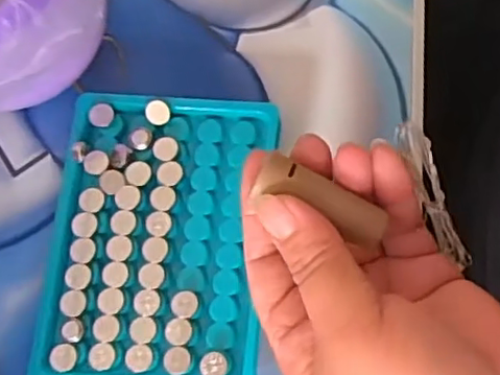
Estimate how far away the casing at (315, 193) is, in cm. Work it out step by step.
Opposite edges: (259, 171), (386, 229)
True span ≈ 5.0 cm
Apparent span = √((386 - 259)² + (229 - 171)²) = 140 px
Focal length ≈ 640 px
Depth = focal length · true span / apparent span = 640 · 5.0 / 140 = 22.9 cm
